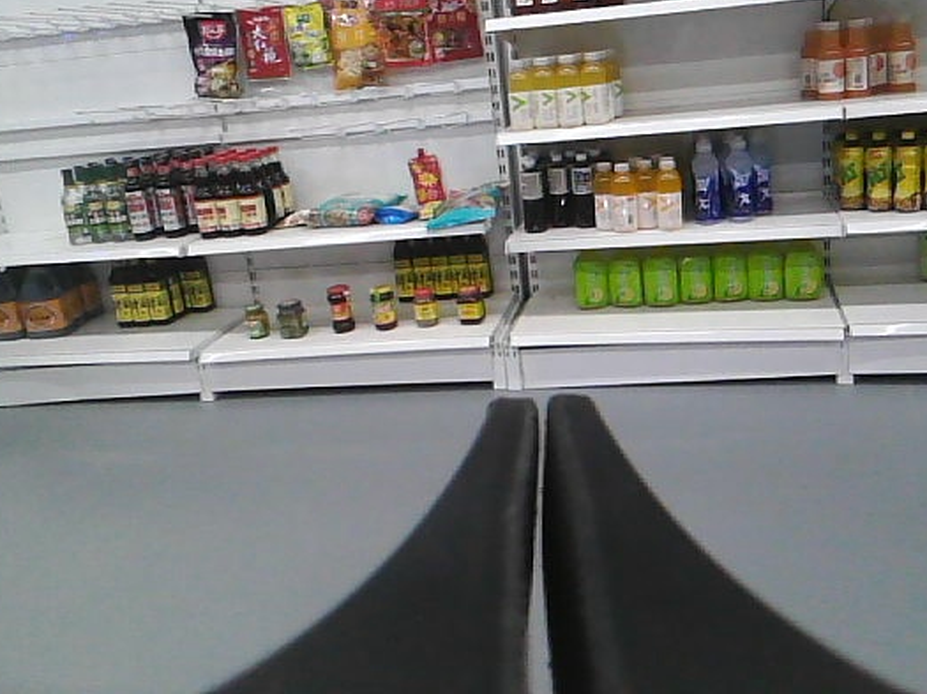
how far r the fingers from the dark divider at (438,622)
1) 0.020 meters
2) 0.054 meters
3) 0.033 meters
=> 2
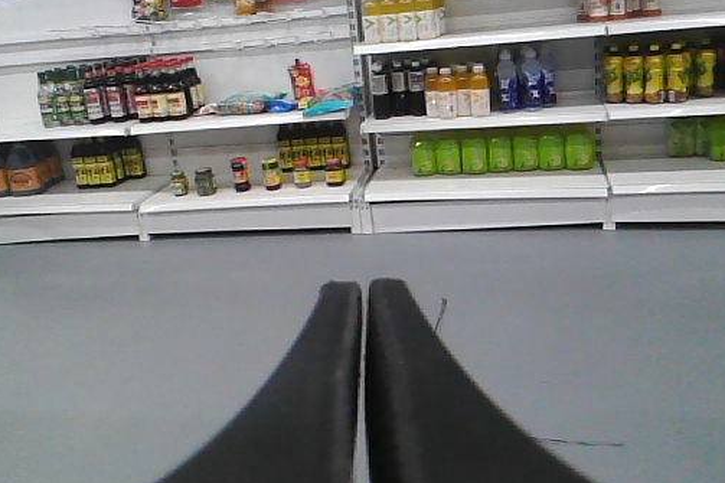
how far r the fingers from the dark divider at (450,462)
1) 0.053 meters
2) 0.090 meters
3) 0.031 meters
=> 1
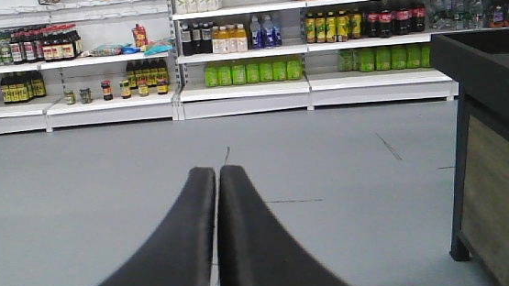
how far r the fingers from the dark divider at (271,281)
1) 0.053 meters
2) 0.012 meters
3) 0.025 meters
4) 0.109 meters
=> 1
